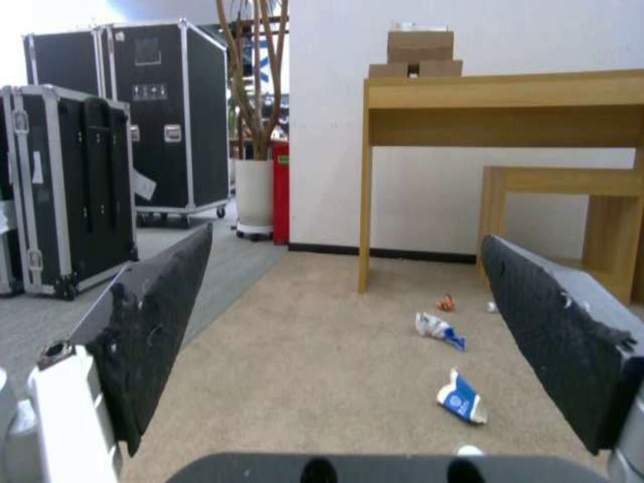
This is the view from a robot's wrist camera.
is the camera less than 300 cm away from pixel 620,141 yes
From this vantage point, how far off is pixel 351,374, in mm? 986 mm
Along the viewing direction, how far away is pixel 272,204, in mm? 2454 mm
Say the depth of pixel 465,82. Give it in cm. 136.0 cm
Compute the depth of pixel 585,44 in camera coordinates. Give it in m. 1.729 m
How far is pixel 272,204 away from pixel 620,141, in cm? 201.4 cm
